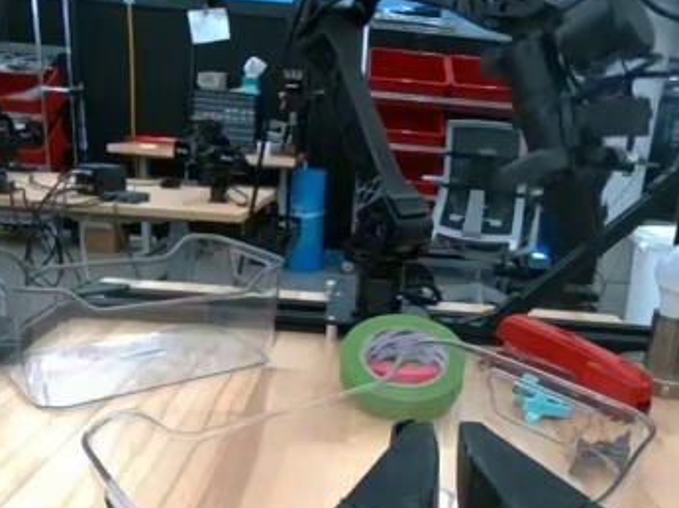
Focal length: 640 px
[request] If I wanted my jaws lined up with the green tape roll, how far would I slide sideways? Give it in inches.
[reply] Left 0.3 inches.
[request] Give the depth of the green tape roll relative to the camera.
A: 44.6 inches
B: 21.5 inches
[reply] B: 21.5 inches
